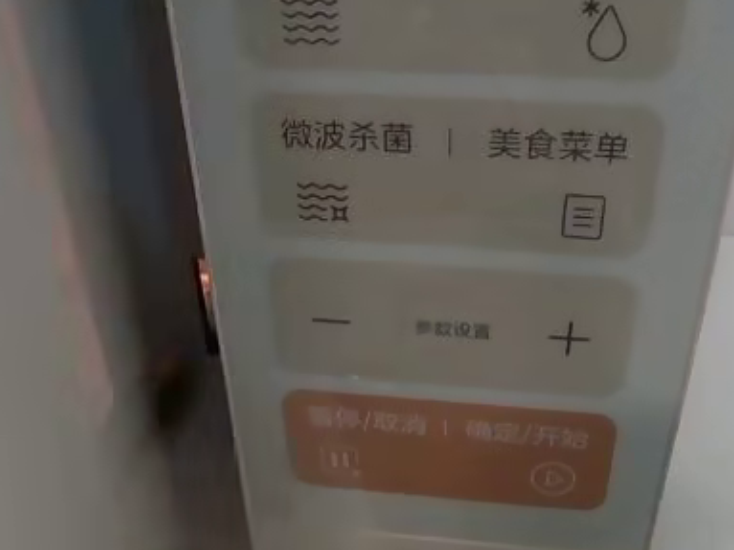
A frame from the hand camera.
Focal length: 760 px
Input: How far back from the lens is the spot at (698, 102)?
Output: Close to 3.9 inches.
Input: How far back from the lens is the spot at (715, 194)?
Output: Close to 4.1 inches.
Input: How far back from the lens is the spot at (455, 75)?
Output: Close to 4.1 inches.
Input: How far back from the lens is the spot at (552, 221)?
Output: Close to 4.3 inches.
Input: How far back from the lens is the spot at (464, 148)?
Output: Close to 4.3 inches.
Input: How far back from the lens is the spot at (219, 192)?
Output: Close to 4.7 inches.
